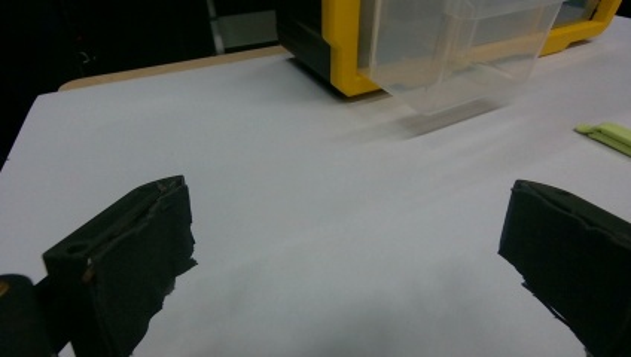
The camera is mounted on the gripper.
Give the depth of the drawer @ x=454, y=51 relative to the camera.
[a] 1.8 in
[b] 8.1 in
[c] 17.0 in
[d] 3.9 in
[b] 8.1 in
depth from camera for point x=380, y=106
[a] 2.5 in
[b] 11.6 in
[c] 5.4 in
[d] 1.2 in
[b] 11.6 in
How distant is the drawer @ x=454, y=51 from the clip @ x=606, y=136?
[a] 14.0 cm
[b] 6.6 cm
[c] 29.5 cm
[a] 14.0 cm
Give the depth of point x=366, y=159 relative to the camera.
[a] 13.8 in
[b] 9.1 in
[b] 9.1 in
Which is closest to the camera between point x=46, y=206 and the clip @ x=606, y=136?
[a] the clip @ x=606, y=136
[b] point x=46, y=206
[b] point x=46, y=206
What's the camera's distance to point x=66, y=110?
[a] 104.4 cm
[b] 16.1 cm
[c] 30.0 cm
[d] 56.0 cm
[c] 30.0 cm
